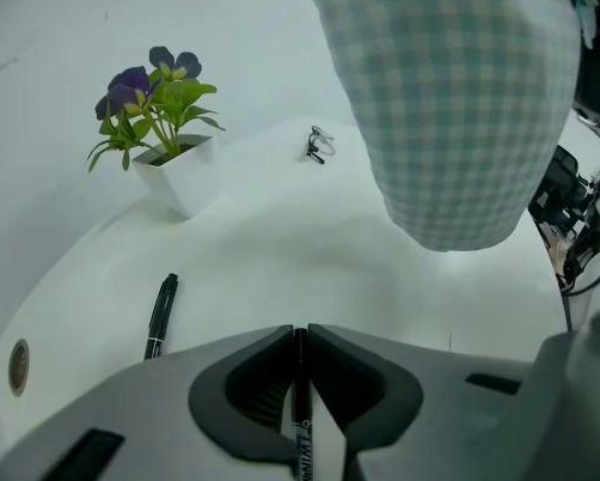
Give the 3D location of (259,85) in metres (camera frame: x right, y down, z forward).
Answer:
(-0.099, -0.384, 0.360)

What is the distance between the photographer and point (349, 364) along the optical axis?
7.0 centimetres

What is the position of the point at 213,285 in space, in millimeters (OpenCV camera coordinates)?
(-67, 35, 131)

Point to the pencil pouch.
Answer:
(451, 89)

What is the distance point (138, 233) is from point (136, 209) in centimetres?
5.4

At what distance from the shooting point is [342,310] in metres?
0.121

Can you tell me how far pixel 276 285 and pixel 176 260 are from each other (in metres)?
0.095

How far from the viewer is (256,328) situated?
11.2cm

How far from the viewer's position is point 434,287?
13.0cm

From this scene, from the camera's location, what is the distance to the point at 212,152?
0.518 ft

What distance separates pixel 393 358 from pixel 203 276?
13.8 centimetres

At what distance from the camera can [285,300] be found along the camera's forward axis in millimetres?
126

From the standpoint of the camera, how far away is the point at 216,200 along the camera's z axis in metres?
0.199

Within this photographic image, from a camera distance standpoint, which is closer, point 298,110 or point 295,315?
point 295,315

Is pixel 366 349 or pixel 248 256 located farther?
pixel 248 256

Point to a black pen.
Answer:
[301, 440]

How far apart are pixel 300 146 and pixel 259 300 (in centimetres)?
27.5

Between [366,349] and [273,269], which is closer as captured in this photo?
[366,349]

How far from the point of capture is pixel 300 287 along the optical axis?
132 mm
